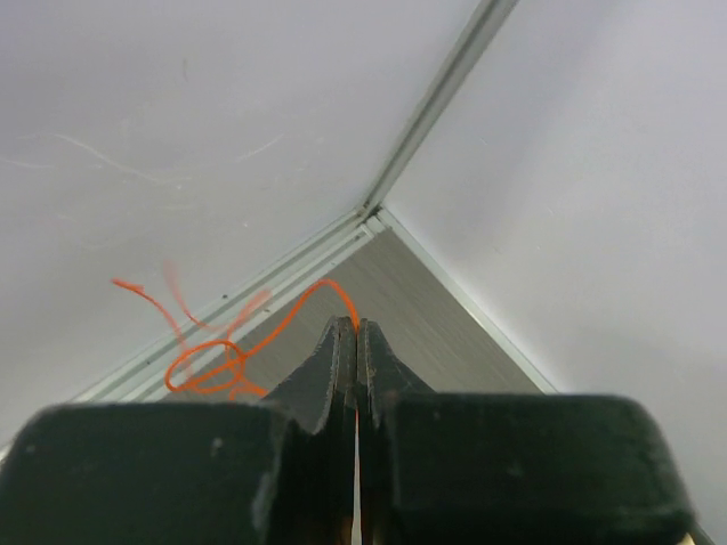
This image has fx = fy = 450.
Between the surface at <705, 144> and the surface at <678, 376>, the distance is 328 mm.
The 3D distance between the surface at <39, 102> and the surface at <307, 175> comes to 330 mm.
Along the camera's viewing axis, the surface at <536, 87> is 535 mm out.
Of the surface at <341, 29> and the surface at <307, 175>, the shallower in depth is the surface at <341, 29>.
Out of the surface at <705, 144> and the surface at <94, 274>, closest to the camera is the surface at <94, 274>.
The surface at <678, 376> has a depth from the camera of 609 mm.
